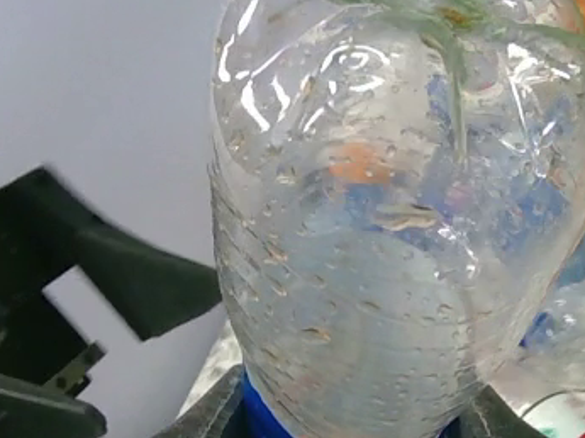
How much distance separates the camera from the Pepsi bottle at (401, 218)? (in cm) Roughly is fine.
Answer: Maybe 8 cm.
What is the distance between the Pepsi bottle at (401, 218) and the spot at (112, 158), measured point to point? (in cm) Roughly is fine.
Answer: About 81 cm apart.
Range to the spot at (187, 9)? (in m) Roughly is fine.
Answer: The spot at (187, 9) sits about 0.90 m away.
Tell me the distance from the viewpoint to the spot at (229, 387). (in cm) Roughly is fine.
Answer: It's about 12 cm away.
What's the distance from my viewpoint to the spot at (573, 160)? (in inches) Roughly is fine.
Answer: Looks like 3 in.
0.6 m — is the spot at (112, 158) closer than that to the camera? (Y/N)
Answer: N
